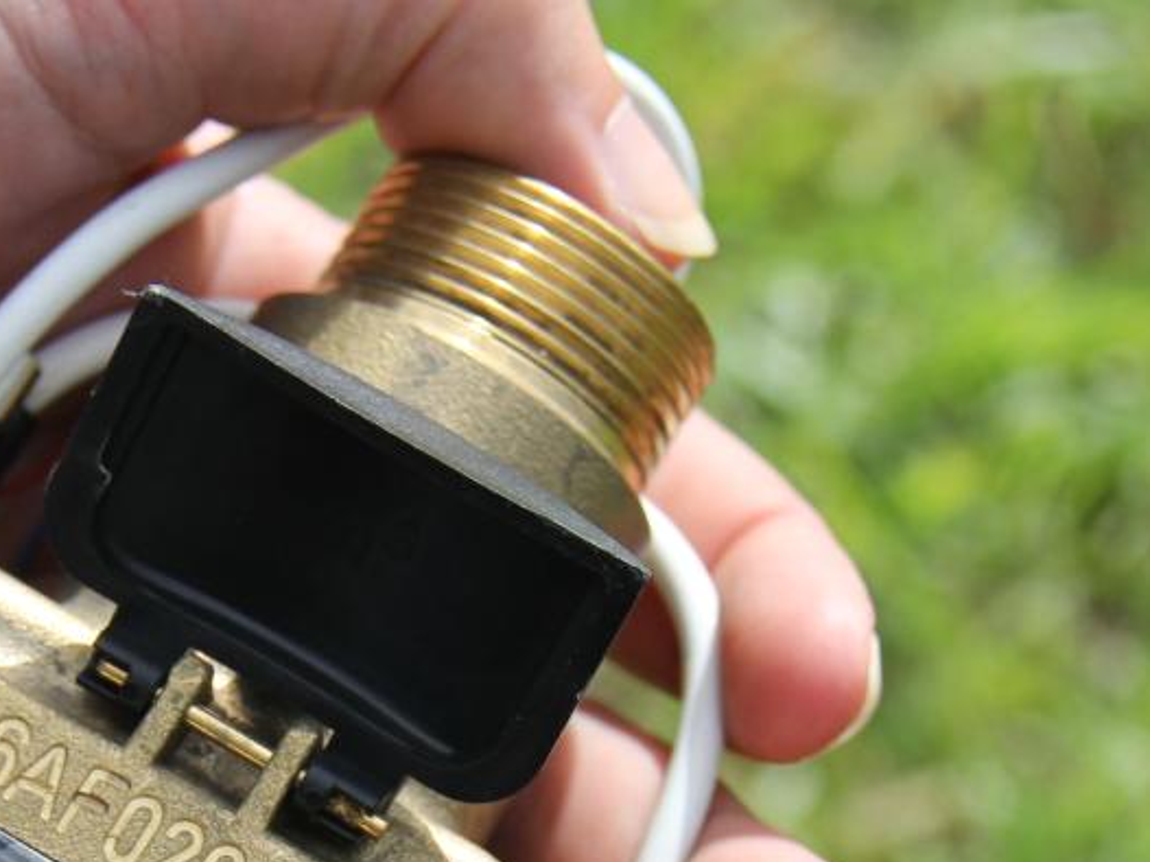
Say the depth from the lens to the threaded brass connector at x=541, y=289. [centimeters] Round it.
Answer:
38 cm
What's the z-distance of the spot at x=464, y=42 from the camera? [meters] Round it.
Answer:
0.40 m
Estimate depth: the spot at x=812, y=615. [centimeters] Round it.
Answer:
42 cm
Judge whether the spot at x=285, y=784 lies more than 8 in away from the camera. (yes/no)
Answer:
yes
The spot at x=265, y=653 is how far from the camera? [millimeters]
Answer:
358 mm
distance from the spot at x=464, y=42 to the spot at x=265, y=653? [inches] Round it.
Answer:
3 in
